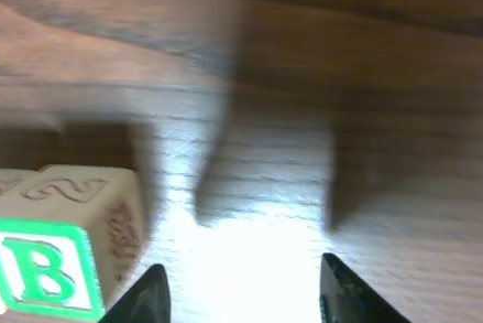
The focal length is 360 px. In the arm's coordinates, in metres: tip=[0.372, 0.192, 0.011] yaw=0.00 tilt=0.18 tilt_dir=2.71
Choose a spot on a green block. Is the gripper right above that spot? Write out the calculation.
Green block: at (36, 249)
Spot straight below the gripper: (242, 249)
Error right in the picture ≈ -0.045 m
Error up in the picture ≈ 0.015 m
Picture right, in the arm's axes = (cos(yaw), sin(yaw)) = (cos(0.00), sin(0.00)) = (1.000, 0.000)
Picture up, in the arm's axes = (-sin(yaw), cos(yaw)) = (0.000, 1.000)
Move = error right × picture right + error up × picture up = -0.045 × (1.000, 0.000) + 0.015 × (0.000, 1.000) = (-0.045, 0.015) m
Goal = tip + move = (0.372, 0.192) + (-0.045, 0.015) = (0.327, 0.207) m
Length of the move = √((-0.045)² + 0.015²) = 0.047 m
Lined up (within 0.02 m)? 0.047 ≥ 0.02, so no
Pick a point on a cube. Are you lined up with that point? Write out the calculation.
Cube: at (62, 227)
Spot straight below the gripper: (242, 249)
Error right in the picture ≈ -0.037 m
Error up in the picture ≈ 0.022 m
Picture right, in the arm's axes = (cos(yaw), sin(yaw)) = (cos(0.00), sin(0.00)) = (1.000, 0.000)
Picture up, in the arm's axes = (-sin(yaw), cos(yaw)) = (0.000, 1.000)
Move = error right × picture right + error up × picture up = -0.037 × (1.000, 0.000) + 0.022 × (0.000, 1.000) = (-0.037, 0.022) m
Goal = tip + move = (0.372, 0.192) + (-0.037, 0.022) = (0.335, 0.214) m
Length of the move = √((-0.037)² + 0.022²) = 0.043 m
Lined up (within 0.02 m)? 0.043 ≥ 0.02, so no
